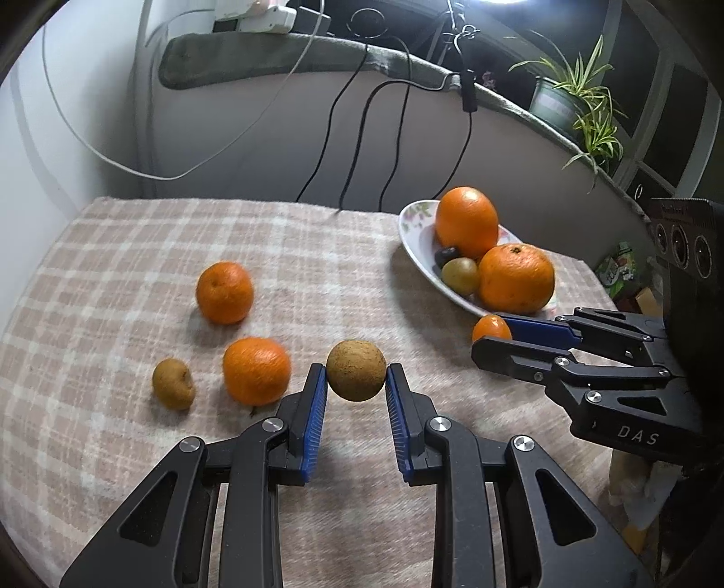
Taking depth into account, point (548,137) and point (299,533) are 60.8 centimetres apart.
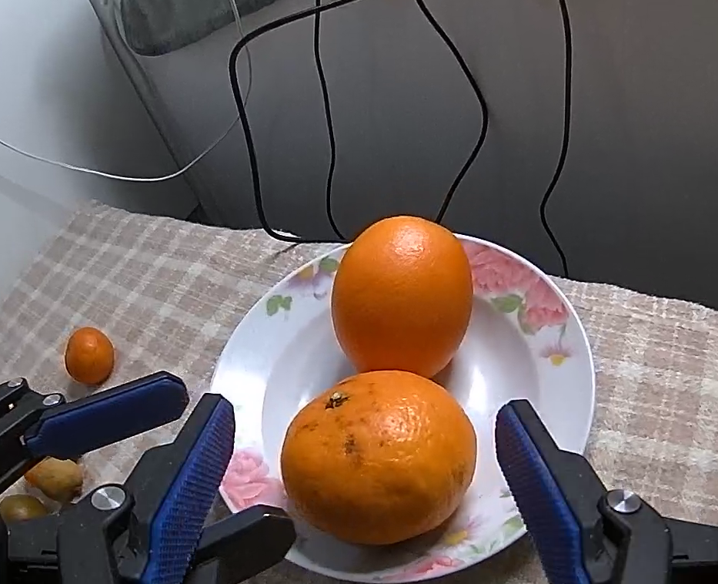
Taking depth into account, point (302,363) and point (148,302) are 15.8 centimetres apart.
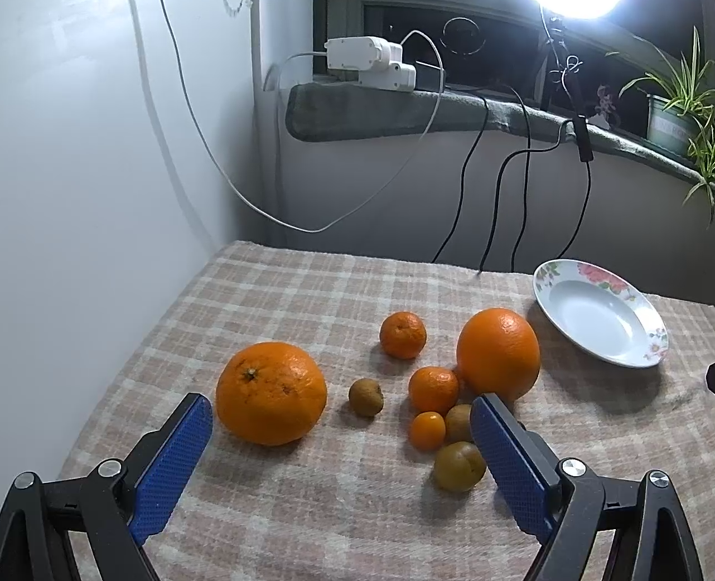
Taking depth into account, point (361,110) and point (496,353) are 37.8 centimetres apart.
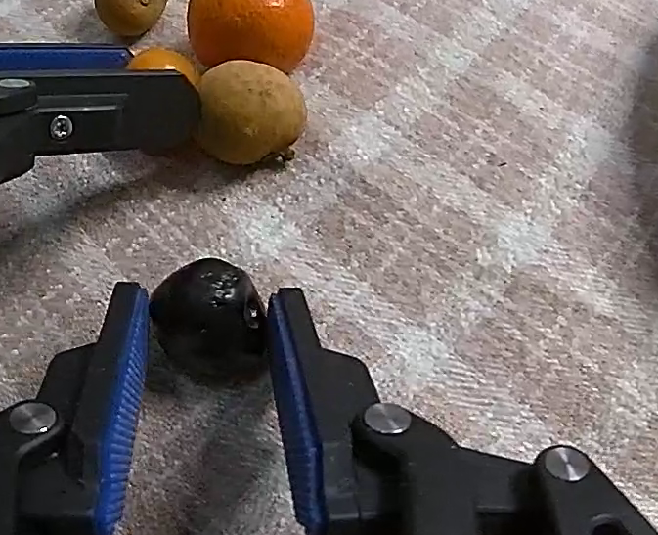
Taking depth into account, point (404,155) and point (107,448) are 10.8 centimetres apart.
